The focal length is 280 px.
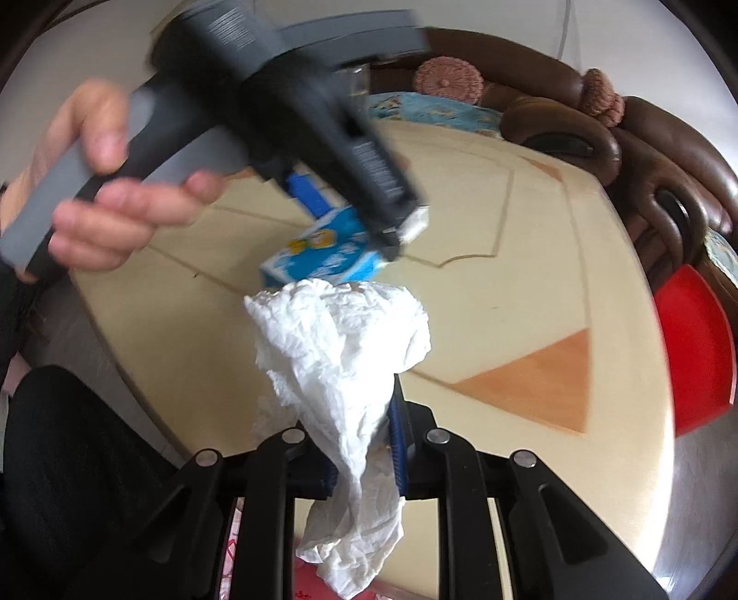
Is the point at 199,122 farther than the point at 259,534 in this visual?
Yes

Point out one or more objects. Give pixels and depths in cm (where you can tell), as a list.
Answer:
- crumpled white tissue [341, 351]
- box [323, 258]: 19.8 cm

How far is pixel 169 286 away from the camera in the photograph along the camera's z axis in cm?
23.7

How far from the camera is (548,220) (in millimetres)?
298

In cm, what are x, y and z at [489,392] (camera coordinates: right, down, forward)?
(7.8, 5.1, 16.2)

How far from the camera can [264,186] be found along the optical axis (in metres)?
0.369

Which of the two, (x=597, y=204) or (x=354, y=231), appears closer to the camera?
(x=354, y=231)

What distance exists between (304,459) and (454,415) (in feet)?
0.361

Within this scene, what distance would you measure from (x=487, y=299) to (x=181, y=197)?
0.218 meters

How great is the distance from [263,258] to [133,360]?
0.156 m

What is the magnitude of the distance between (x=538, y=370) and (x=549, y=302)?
73 mm

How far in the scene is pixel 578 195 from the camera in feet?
1.201

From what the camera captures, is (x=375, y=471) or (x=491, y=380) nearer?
(x=375, y=471)

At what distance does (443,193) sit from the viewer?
1.087 ft

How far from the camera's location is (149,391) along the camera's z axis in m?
0.164

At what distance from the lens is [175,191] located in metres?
0.104

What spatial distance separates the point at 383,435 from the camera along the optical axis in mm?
93

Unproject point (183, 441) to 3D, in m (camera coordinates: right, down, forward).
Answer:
(-0.119, 0.085, 0.142)
